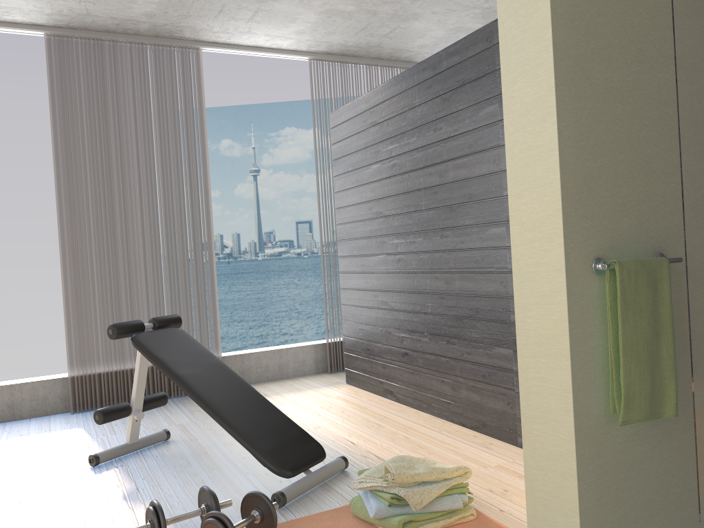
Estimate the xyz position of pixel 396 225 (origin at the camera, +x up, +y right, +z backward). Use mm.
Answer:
(250, 291, -4002)

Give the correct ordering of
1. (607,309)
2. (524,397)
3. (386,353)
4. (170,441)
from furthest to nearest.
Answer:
(386,353) → (170,441) → (524,397) → (607,309)

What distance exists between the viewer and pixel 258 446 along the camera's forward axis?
105 inches

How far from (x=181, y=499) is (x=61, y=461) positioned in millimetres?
1045

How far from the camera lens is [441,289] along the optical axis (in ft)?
11.8

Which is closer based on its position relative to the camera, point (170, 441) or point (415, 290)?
point (170, 441)

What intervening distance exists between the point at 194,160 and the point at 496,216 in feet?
8.71

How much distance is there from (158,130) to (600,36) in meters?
3.75

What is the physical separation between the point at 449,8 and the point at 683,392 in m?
3.50

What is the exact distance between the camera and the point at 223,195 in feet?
113

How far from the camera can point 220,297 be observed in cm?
3459

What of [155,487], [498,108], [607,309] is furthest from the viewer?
[498,108]

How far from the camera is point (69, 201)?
4.42 meters

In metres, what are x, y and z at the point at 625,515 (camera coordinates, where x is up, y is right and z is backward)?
(-0.68, 0.74, -1.64)

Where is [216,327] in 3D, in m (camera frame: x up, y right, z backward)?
(-0.51, -1.08, -4.86)

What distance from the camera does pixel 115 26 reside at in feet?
14.4

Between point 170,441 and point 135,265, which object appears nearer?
point 170,441

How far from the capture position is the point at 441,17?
4.60 metres

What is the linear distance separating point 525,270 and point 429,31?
12.2 ft

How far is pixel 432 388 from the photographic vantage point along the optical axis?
12.3 feet

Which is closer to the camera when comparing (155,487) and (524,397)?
(524,397)

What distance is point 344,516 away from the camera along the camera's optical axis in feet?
7.82

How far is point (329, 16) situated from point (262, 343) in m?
31.1
